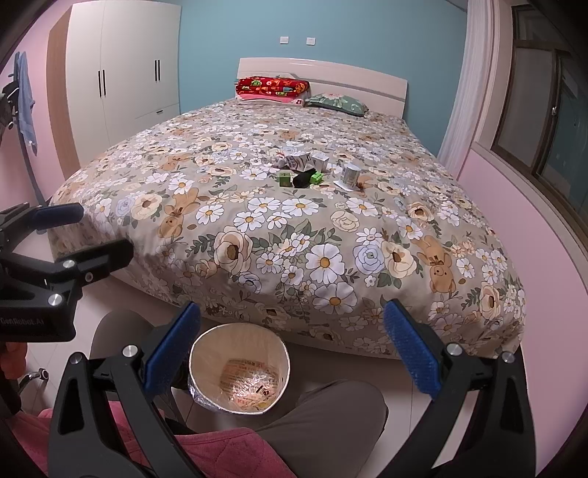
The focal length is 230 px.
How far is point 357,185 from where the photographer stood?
0.633 meters

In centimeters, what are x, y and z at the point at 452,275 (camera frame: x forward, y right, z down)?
(39.4, 35.0, 7.6)

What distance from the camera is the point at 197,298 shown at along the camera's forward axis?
0.540 m

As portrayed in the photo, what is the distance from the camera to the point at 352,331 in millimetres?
457

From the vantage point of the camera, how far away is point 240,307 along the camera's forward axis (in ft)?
1.680

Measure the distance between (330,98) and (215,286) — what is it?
74.60 inches

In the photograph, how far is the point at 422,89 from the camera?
63.57 inches

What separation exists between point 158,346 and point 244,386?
0.735m

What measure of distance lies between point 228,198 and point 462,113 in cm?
219.5

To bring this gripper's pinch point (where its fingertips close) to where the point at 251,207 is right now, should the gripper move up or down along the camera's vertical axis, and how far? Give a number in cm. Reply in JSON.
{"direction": "up", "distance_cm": 11.1}

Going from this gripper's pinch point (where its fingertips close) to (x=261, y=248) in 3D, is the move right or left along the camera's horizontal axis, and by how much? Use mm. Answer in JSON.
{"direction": "left", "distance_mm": 58}

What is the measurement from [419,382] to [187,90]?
3.191m

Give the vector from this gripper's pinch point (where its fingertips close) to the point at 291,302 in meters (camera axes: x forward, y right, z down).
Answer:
(0.303, 0.000, 0.083)

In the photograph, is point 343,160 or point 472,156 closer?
point 343,160

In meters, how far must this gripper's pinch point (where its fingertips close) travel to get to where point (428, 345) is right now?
0.079

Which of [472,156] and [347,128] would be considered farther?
[472,156]

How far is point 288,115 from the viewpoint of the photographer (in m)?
1.392

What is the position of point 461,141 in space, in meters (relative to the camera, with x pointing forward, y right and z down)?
(1.465, 1.538, -0.898)

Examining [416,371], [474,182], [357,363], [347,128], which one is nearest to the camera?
[416,371]

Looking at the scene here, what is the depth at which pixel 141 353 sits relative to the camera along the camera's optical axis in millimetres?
66

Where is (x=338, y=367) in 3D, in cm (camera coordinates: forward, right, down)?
(72.5, 17.2, 46.4)

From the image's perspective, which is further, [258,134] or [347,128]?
[347,128]

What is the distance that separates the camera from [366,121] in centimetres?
153.5

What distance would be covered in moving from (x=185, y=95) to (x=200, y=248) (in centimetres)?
285.0

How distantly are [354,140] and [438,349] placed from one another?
3.749 feet

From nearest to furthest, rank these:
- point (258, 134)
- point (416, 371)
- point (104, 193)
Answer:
point (416, 371), point (104, 193), point (258, 134)

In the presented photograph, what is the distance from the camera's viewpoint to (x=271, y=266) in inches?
16.71
